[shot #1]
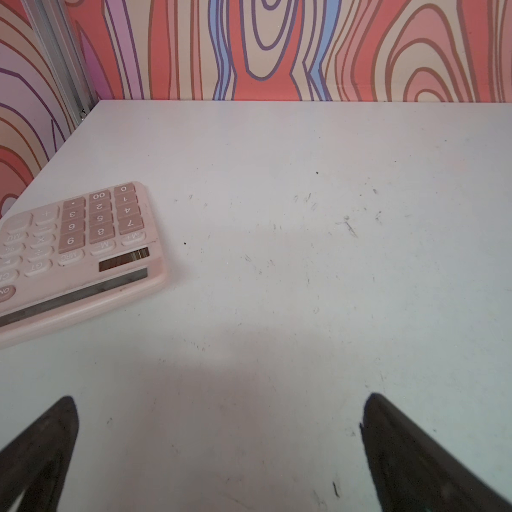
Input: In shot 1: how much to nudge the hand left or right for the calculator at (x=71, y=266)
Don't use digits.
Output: left by ten centimetres
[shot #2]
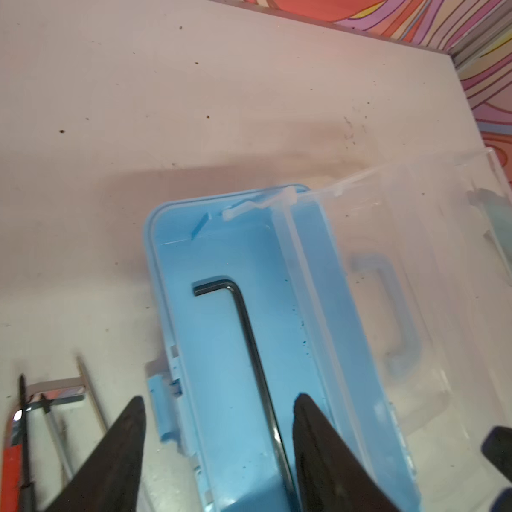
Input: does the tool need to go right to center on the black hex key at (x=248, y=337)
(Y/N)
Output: Y
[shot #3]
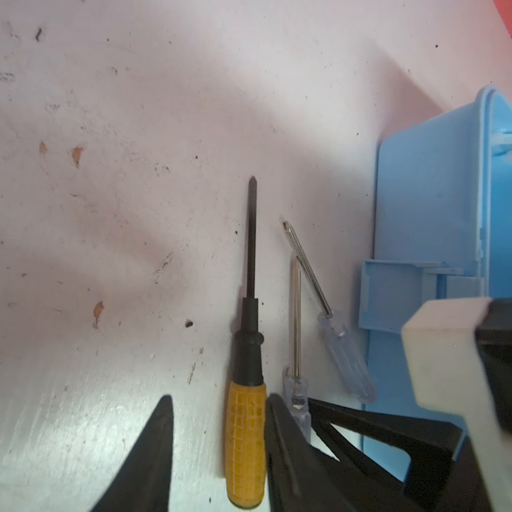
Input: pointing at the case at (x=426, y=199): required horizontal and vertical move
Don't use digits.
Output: right by fifteen centimetres and up by three centimetres
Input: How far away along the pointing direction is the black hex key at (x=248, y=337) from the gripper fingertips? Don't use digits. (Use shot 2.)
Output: fourteen centimetres
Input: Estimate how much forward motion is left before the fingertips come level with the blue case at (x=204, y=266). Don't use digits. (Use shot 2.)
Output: eighteen centimetres
